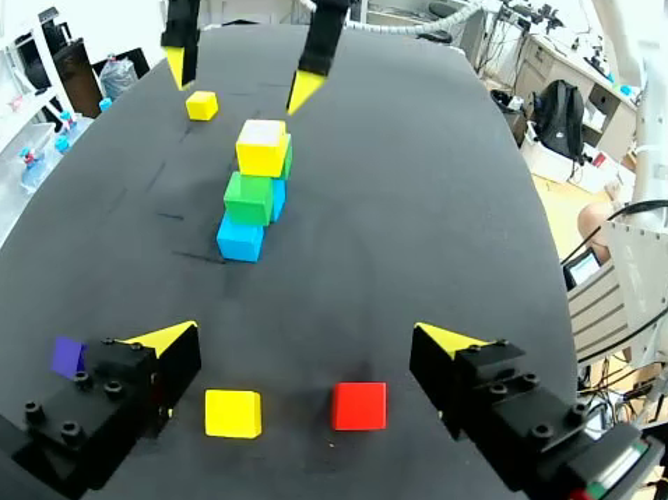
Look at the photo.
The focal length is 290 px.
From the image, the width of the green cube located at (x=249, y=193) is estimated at three centimetres.
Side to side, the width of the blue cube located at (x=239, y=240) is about four centimetres.
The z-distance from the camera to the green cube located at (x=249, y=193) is twenty-one centimetres.
